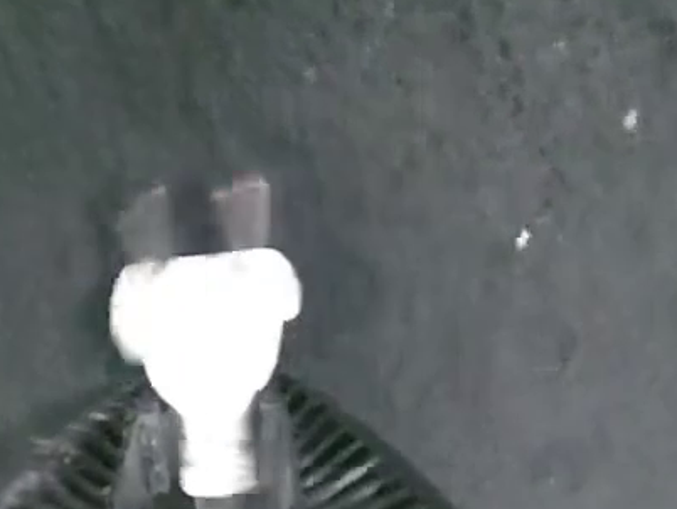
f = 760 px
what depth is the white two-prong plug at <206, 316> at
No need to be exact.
10 centimeters
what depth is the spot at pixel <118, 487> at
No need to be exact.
10 centimeters
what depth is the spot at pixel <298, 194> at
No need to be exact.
11 centimeters
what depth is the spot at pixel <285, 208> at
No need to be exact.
11 centimeters
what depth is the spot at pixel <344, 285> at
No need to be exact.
12 centimeters
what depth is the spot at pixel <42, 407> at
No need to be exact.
11 centimeters
